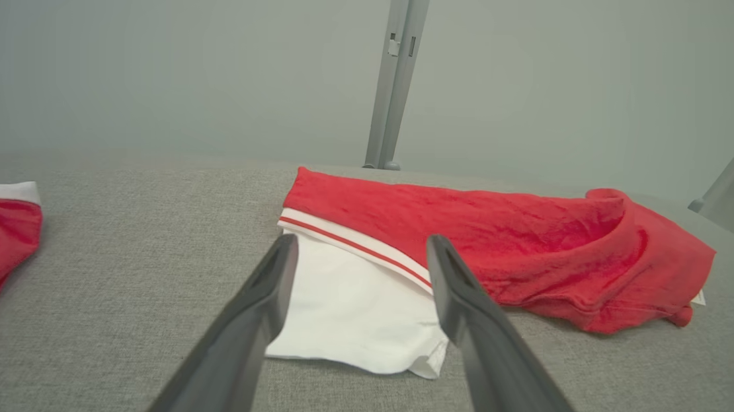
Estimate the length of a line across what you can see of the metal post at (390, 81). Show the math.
Real size ≈ 6.7 cm
Opposite edges: (378, 80), (410, 85)
Size in the image = √((410 − 378)² + (85 − 80)²) = 32 px
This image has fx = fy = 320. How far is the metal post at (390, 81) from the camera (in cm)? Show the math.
Depth = focal length × real size / size in the image = 320 × 6.7 / 32 = 67.0 cm
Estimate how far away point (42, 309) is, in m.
0.187
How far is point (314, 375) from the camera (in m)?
0.179
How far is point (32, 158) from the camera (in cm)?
34.0
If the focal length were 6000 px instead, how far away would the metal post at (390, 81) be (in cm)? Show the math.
Depth = focal length × real size / size in the image = 6000 × 6.7 / 32 = 1256.2 cm
